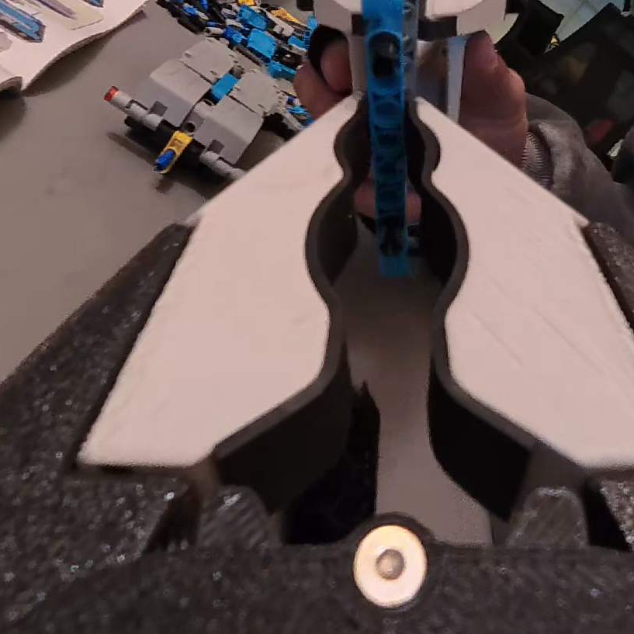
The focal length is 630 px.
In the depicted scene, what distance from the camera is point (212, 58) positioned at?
348 mm

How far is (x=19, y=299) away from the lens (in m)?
0.22

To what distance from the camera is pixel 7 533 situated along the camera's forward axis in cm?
6.8

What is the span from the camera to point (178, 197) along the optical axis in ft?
1.01

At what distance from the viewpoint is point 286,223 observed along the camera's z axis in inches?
3.75

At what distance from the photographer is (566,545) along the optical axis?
6.0 centimetres

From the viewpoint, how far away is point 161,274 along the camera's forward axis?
9.0 cm

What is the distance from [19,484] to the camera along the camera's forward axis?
0.235ft
